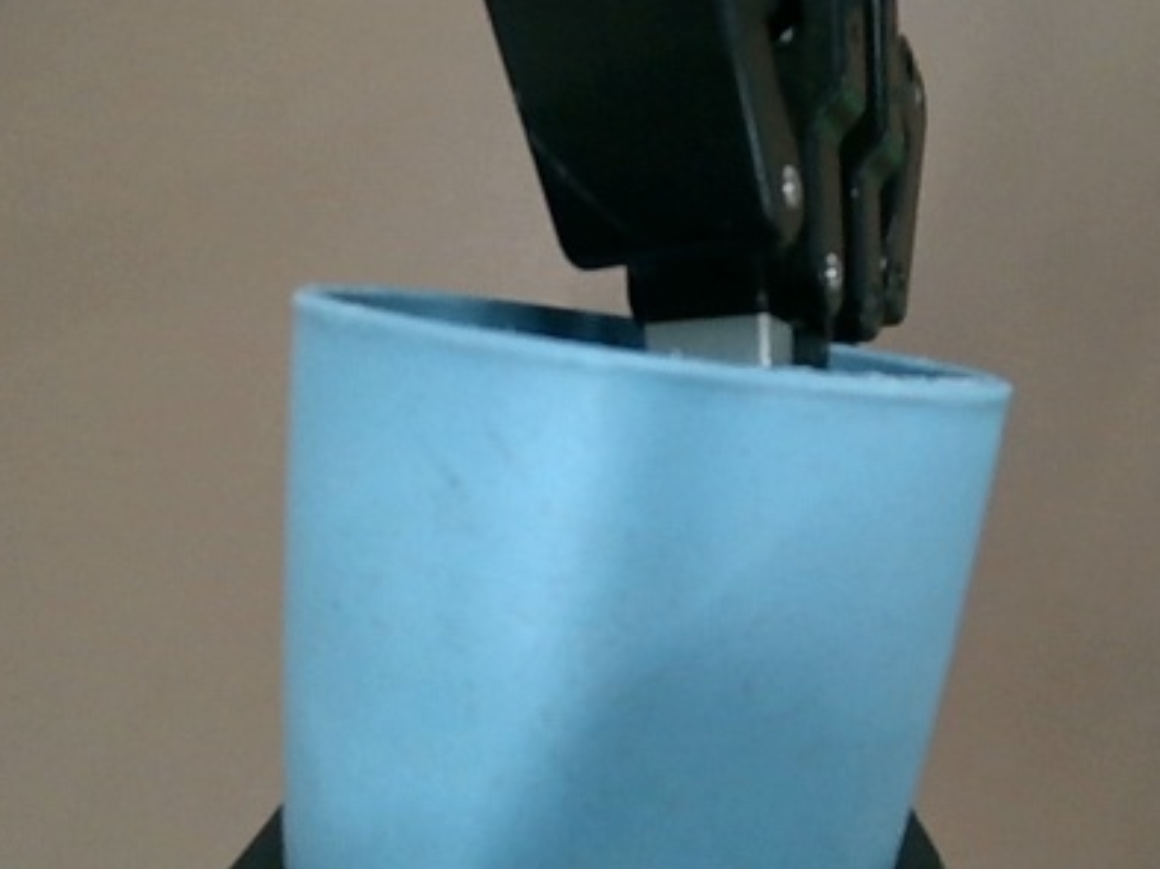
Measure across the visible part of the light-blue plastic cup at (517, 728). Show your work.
Real span ≈ 6.8 cm
Endpoints: (286, 718), (924, 746)
Span in pixels = sqrt((924 - 286)^2 + (746 - 718)^2) = 639 px
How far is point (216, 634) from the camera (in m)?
0.583
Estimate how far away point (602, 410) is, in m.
0.096
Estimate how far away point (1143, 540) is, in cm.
63.1
